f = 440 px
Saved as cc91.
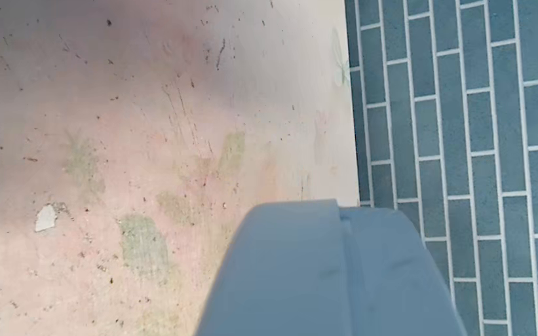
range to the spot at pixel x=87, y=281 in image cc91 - 231 mm.
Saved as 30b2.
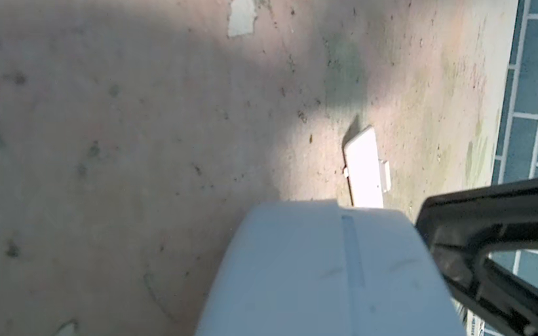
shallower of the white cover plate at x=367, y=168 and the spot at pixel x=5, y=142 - The spot at pixel x=5, y=142.
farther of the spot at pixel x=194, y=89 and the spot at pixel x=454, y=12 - The spot at pixel x=454, y=12.
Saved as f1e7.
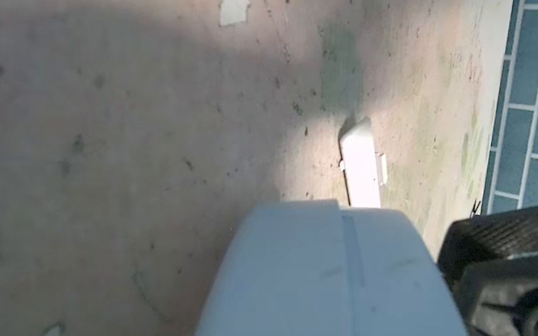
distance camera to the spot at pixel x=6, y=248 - 72 mm.
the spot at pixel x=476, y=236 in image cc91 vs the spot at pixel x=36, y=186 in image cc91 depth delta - 439 mm.
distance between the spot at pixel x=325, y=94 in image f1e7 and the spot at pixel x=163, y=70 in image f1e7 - 69 mm.
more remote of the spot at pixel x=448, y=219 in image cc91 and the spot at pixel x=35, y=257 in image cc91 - The spot at pixel x=448, y=219 in image cc91.
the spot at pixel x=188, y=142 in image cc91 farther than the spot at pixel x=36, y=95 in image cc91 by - 94 mm.
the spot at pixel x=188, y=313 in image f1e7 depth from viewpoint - 109 mm.
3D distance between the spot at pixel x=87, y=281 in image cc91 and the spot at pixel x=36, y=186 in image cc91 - 51 mm.
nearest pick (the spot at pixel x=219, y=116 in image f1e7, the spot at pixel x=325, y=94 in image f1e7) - The spot at pixel x=219, y=116 in image f1e7.
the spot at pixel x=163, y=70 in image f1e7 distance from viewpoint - 90 mm.
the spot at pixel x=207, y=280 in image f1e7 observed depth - 112 mm.
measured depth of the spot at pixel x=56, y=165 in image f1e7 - 76 mm.
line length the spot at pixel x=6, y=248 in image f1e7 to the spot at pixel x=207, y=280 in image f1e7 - 49 mm.
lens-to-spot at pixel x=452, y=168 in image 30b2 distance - 336 mm.
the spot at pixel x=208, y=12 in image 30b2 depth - 96 mm.
